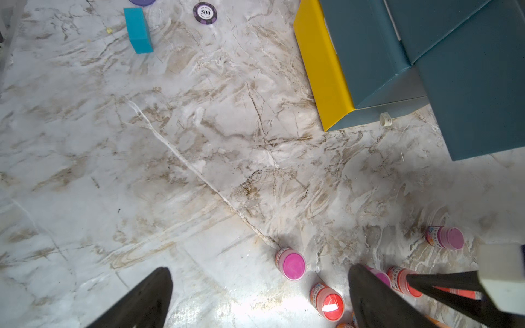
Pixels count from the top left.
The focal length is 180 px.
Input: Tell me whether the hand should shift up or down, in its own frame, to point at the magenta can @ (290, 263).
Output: down
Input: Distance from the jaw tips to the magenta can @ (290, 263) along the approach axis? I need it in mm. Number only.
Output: 95
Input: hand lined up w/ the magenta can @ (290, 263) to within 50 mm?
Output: no
